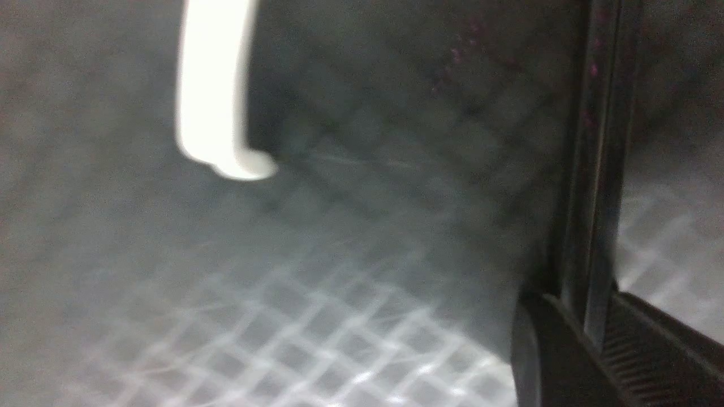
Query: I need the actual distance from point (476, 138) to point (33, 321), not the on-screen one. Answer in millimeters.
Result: 113 mm
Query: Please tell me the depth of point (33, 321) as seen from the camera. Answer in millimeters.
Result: 124 mm
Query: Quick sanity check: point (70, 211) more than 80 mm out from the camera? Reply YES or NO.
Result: YES
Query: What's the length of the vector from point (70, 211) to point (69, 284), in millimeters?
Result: 18 mm
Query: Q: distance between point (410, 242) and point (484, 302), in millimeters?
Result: 23 mm
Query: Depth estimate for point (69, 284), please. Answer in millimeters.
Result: 121 mm
